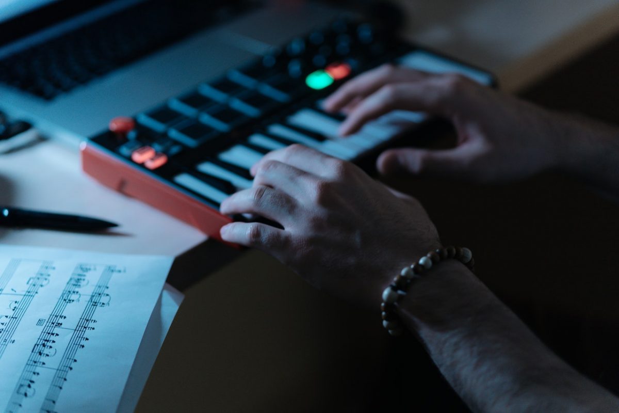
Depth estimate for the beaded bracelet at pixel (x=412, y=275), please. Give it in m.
0.658 meters
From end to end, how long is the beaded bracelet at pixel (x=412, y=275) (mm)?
68 millimeters
